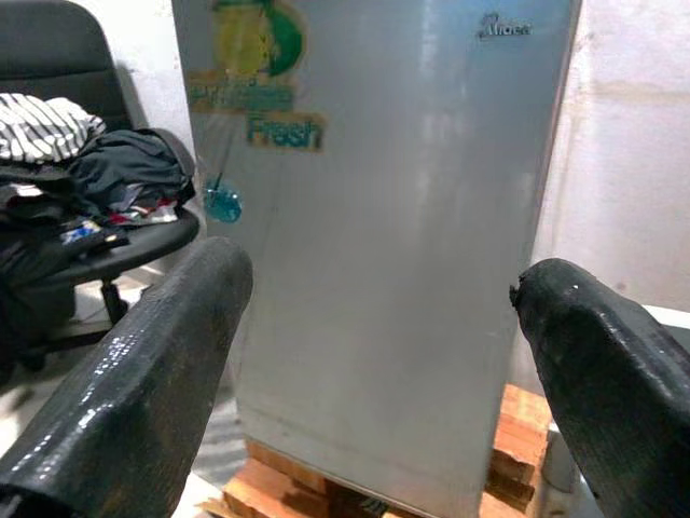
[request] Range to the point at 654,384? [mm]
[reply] 62 millimeters
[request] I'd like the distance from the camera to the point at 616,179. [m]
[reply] 0.75 meters
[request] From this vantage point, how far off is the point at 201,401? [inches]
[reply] 3 inches
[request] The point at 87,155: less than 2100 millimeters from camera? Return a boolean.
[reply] true
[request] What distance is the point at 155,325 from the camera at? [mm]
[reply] 66 millimeters
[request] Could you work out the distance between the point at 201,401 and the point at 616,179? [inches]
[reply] 33 inches
